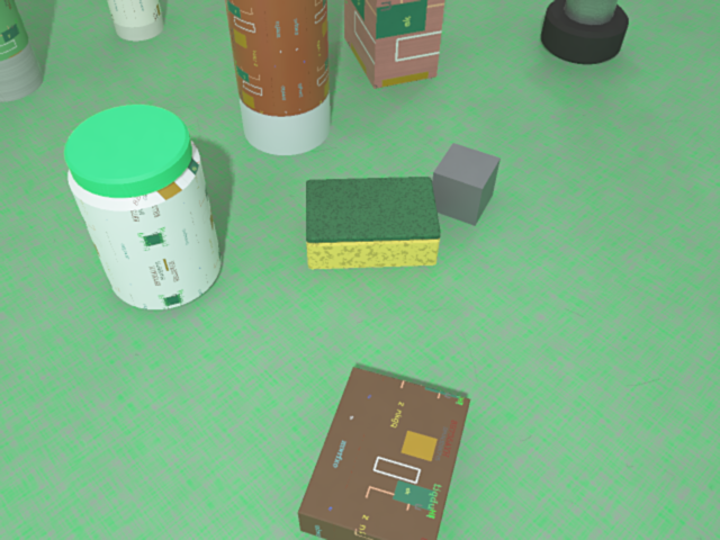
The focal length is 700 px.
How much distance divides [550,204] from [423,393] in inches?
8.76

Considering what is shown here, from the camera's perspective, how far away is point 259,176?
57.6cm

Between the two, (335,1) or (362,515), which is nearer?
(362,515)

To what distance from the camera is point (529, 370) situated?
45.7 centimetres

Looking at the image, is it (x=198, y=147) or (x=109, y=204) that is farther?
(x=198, y=147)

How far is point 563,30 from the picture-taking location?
2.186ft

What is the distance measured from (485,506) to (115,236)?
0.885 feet

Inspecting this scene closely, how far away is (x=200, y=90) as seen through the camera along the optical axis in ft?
2.137

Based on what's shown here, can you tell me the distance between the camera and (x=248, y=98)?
56.1cm

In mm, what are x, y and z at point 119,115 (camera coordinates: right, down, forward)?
(-148, -95, 432)

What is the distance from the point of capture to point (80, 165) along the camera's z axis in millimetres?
401

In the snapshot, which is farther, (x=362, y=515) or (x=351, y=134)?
(x=351, y=134)

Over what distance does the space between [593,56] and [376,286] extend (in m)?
0.349

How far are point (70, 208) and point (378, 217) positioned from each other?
24.6cm

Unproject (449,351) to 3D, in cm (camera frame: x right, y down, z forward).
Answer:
(5.9, 5.4, 46.6)

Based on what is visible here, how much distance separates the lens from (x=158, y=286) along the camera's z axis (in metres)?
0.460

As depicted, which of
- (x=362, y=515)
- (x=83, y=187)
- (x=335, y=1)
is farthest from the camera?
(x=335, y=1)

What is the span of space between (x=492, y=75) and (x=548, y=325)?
294mm

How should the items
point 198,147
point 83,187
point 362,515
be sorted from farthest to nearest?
point 198,147
point 83,187
point 362,515

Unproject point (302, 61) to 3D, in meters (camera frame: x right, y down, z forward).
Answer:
(-0.044, -0.158, 0.530)

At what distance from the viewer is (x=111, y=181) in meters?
0.395

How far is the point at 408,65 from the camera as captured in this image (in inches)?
25.50
